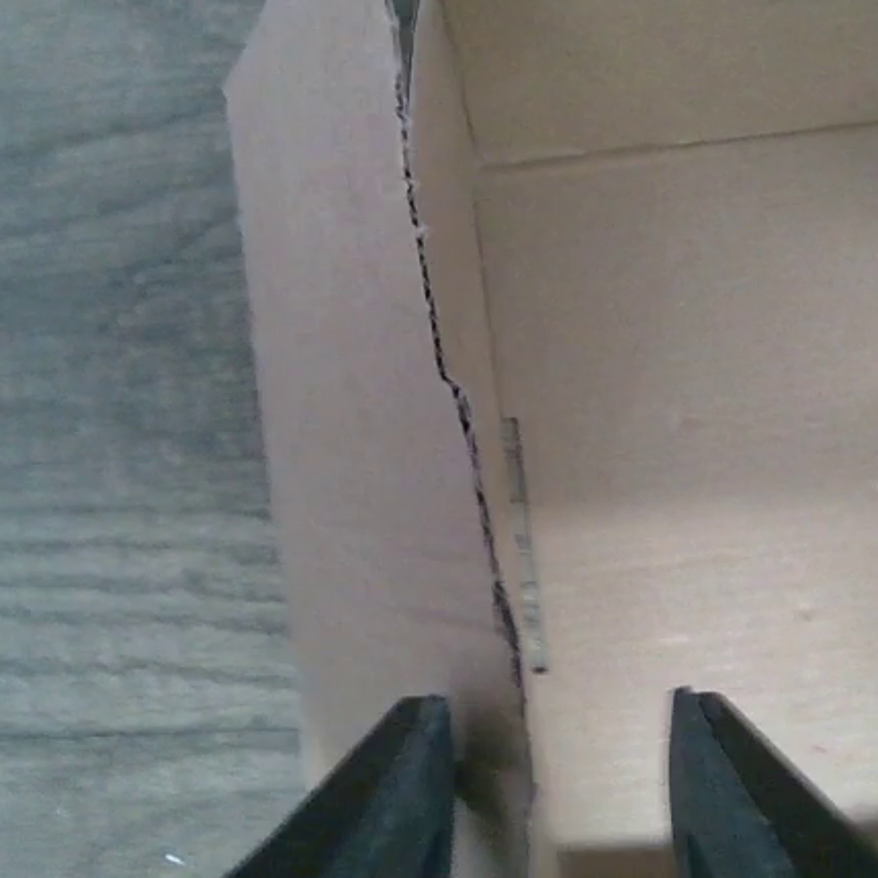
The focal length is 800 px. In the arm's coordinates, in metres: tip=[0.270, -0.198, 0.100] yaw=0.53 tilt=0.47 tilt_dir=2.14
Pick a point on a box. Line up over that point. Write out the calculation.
Box: at (727, 308)
Spot straight below the gripper: (571, 611)
Error right in the picture ≈ 0.038 m
Error up in the picture ≈ 0.071 m
Picture right, in the arm's axes = (cos(yaw), sin(yaw)) = (cos(0.53), sin(0.53)) = (0.863, 0.506)
Picture up, in the arm's axes = (-sin(yaw), cos(yaw)) = (-0.506, 0.863)
Move = error right × picture right + error up × picture up = 0.038 × (0.863, 0.506) + 0.071 × (-0.506, 0.863) = (-0.003, 0.081) m
Goal = tip + move = (0.270, -0.198) + (-0.003, 0.081) = (0.267, -0.117) m
Length of the move = √((-0.003)² + 0.081²) = 0.081 m
Already lined up (within 0.02 m)? 0.081 ≥ 0.02, so no
